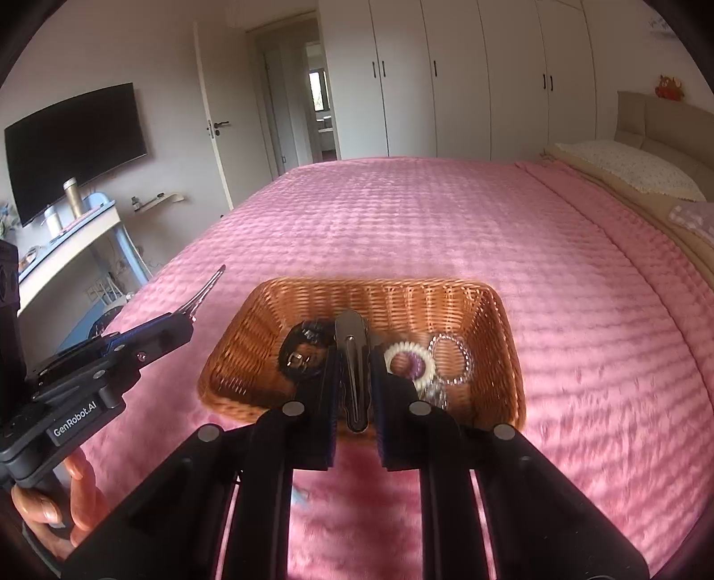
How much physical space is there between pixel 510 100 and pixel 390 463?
2.172 meters

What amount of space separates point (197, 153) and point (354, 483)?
225.8 cm

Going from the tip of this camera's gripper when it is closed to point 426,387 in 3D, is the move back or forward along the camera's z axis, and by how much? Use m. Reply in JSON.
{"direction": "forward", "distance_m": 0.110}

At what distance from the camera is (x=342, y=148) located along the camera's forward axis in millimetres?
1844

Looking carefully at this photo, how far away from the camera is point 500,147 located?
1.598 m

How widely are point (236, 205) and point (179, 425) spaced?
2262 millimetres

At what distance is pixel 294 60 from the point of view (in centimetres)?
275.2

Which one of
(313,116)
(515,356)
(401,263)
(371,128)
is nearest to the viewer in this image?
(515,356)

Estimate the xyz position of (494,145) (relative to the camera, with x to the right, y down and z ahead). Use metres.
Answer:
(0.997, -1.041, 1.606)

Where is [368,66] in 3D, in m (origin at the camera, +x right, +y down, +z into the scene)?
(0.087, -1.521, 1.418)

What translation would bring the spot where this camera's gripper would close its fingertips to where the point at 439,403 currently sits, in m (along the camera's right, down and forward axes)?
(0.074, 0.066, 0.096)

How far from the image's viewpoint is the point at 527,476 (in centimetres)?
4.7

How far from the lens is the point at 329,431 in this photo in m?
0.071

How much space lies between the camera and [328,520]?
165 millimetres

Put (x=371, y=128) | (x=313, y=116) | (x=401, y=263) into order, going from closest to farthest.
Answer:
1. (x=401, y=263)
2. (x=371, y=128)
3. (x=313, y=116)

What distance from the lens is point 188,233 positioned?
68.47 inches

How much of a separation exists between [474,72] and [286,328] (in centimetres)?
201.6

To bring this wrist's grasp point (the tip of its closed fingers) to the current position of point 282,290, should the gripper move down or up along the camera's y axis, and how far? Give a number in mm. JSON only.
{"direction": "up", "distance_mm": 36}

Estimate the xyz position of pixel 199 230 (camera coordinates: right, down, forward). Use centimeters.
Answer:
(-120.1, -45.3, 183.1)

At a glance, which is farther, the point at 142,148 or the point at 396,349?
the point at 142,148

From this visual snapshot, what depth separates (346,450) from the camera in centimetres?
21.8

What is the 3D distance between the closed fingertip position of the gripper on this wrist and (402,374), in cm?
14.3

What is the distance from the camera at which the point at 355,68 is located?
56.71 inches

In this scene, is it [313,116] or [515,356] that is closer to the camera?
[515,356]

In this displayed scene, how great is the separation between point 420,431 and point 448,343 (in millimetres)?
241

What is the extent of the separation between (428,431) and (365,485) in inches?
6.95

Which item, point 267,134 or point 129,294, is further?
point 267,134
